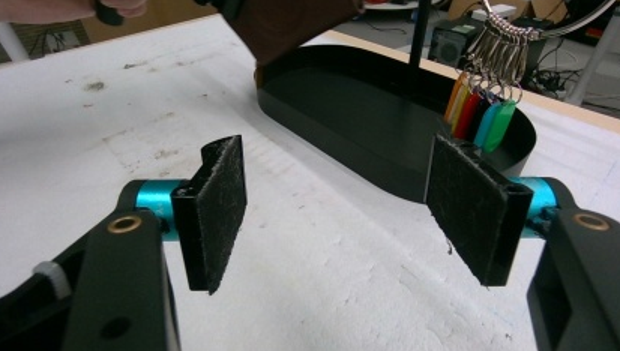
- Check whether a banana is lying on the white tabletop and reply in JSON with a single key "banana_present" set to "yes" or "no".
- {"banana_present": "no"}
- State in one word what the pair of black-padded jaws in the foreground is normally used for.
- Gripping
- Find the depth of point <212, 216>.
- 8.1 cm
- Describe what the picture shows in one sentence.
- Two black gripper fingers with blue-green joints reach over a scuffed white tabletop toward a black oval tray with an upright post, with colourful tags on metal rings hanging at the right and a brown object at the top.
